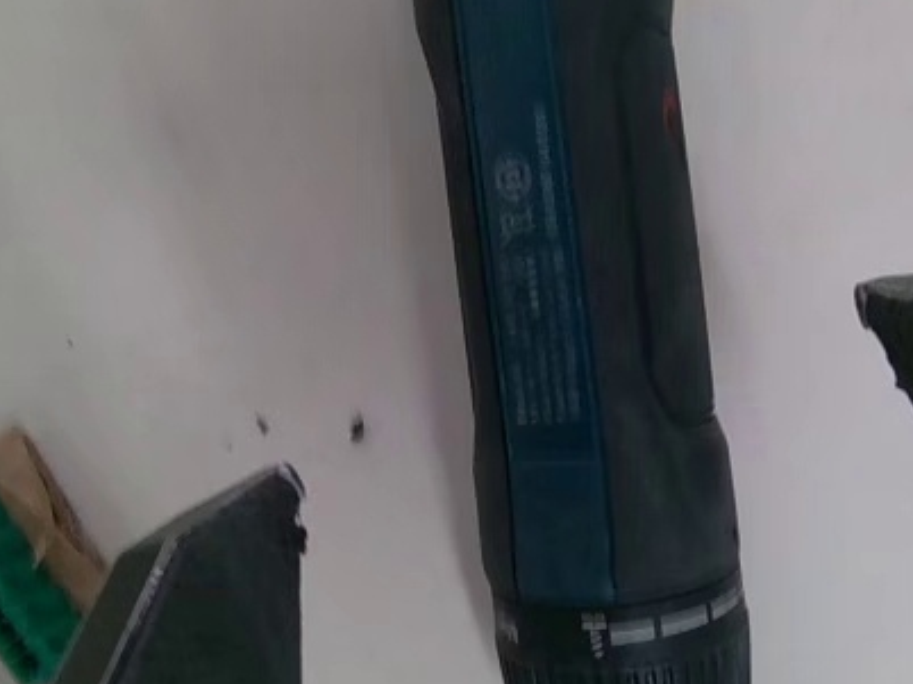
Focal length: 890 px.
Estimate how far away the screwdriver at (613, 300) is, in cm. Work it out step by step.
Actual size ~ 3.3 cm
Opposite edges: (464, 317), (703, 290)
Size in pixels = sqrt((703 - 464)**2 + (317 - 290)**2) = 241 px
Depth = focal length * actual size / size in pixels = 890 * 3.3 / 241 = 12.2 cm
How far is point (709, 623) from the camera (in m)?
0.12
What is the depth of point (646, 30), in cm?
11.8
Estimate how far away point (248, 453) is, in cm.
15.2
